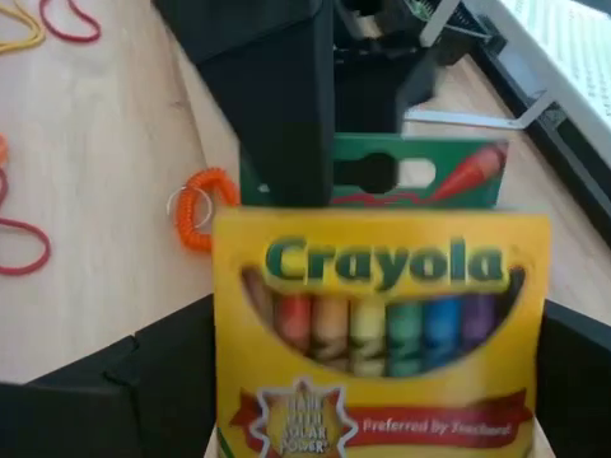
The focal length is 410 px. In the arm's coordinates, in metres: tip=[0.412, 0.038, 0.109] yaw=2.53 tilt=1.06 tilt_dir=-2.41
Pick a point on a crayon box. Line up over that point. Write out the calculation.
Crayon box: at (376, 323)
Where the gripper would land: (380, 301)
Error right in the picture ≈ -0.012 m
Error up in the picture ≈ -0.017 m
Picture right, in the arm's axes = (cos(yaw), sin(yaw)) = (cos(2.53), sin(2.53)) = (-0.819, 0.574)
Picture up, in the arm's axes = (-sin(yaw), cos(yaw)) = (-0.574, -0.819)
Move = error right × picture right + error up × picture up = -0.012 × (-0.819, 0.574) + (-0.017) × (-0.574, -0.819) = (0.020, 0.007) m
New position = tip + move = (0.412, 0.038) + (0.020, 0.007) = (0.432, 0.045) m
Distance to move = √(0.020² + 0.007²) = 0.021 m
Lined up before moving (within 0.02 m)? 0.021 ≥ 0.02, so no
